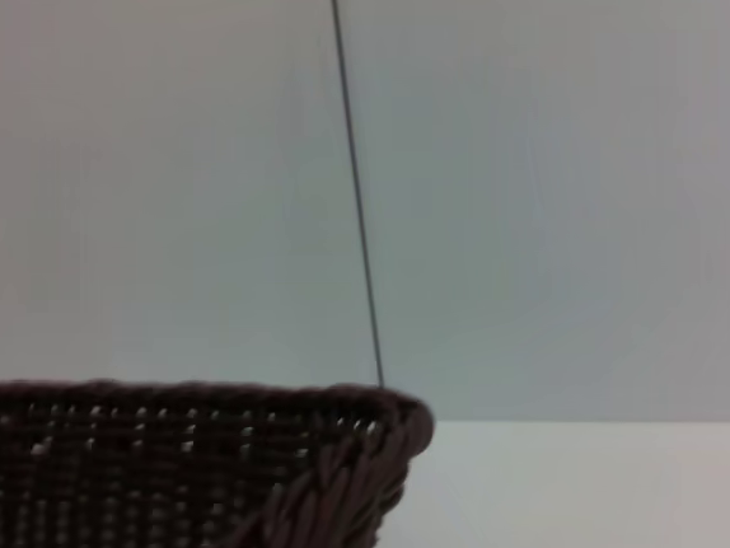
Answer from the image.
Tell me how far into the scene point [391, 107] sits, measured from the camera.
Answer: About 54.2 centimetres.
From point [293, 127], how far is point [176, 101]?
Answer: Just about 9.5 centimetres.
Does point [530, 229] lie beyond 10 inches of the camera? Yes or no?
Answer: Yes
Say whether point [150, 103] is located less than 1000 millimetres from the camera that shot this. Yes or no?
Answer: Yes
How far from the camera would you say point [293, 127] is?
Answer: About 56.3 centimetres.
